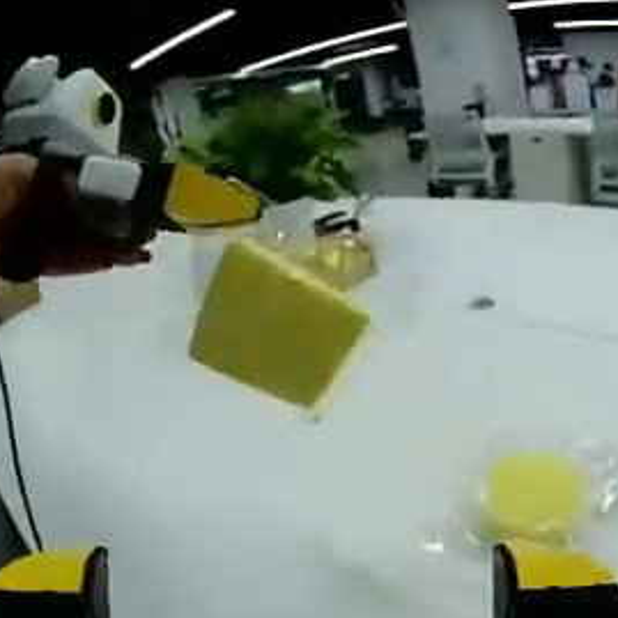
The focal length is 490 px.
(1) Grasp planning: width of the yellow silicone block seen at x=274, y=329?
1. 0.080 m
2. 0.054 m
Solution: 1. 0.080 m
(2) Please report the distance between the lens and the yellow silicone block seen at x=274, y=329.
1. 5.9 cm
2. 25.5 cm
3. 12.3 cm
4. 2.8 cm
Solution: 2. 25.5 cm
